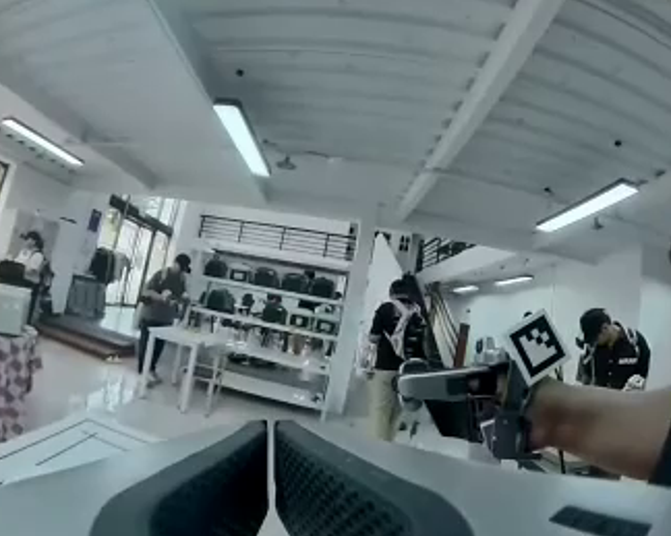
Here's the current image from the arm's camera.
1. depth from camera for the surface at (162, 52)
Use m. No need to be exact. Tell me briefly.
Roughly 1.9 m.
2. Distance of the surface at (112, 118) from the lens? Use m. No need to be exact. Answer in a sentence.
It's roughly 2.8 m from the lens.
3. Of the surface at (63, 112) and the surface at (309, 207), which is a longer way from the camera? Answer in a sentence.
I'd go with the surface at (309, 207).
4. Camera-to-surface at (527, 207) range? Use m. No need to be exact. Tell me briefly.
Estimated at 4.0 m.
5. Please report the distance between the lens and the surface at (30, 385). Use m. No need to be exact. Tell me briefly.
1.4 m, roughly.
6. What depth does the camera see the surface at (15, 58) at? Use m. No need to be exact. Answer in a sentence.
The camera is 1.6 m from the surface at (15, 58).
